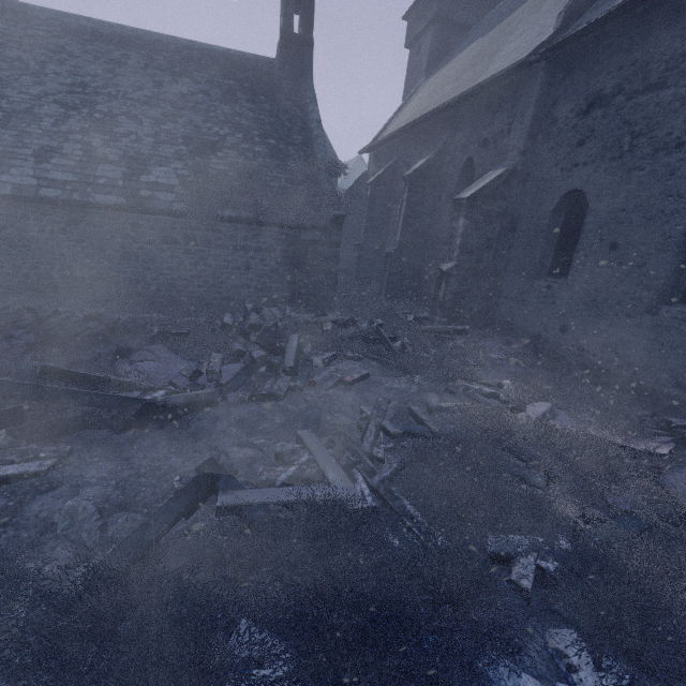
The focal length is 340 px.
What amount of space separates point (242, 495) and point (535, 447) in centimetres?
406

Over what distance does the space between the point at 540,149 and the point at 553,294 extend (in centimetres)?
372

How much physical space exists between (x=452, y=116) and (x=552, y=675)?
553 inches

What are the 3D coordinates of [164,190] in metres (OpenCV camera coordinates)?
(-4.98, -4.26, 9.56)

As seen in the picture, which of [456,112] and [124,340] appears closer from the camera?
[124,340]

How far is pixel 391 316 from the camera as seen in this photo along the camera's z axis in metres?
10.5

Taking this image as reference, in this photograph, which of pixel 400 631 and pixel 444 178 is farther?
pixel 444 178

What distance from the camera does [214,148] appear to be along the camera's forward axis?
35.4 ft

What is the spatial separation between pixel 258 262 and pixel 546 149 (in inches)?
321

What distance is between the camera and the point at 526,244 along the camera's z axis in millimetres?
9008

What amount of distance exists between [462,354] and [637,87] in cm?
605

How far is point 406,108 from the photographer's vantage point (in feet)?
60.0

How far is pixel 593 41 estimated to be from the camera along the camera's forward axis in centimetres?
732

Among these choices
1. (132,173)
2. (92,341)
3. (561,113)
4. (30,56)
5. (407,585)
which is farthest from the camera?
(30,56)

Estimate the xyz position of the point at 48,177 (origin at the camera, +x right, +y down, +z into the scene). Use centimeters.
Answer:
(-759, -427, 884)

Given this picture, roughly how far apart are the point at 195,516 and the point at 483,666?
2687 mm

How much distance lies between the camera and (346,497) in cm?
346

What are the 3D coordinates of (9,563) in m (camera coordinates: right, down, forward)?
(-2.62, 1.73, 2.69)

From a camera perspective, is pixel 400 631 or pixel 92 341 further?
pixel 92 341

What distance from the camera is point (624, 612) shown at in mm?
2648

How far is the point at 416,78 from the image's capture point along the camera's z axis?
20109 mm

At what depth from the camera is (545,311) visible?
8422 millimetres

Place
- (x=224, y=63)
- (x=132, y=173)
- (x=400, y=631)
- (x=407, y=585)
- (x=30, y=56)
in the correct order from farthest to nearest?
(x=224, y=63)
(x=30, y=56)
(x=132, y=173)
(x=407, y=585)
(x=400, y=631)
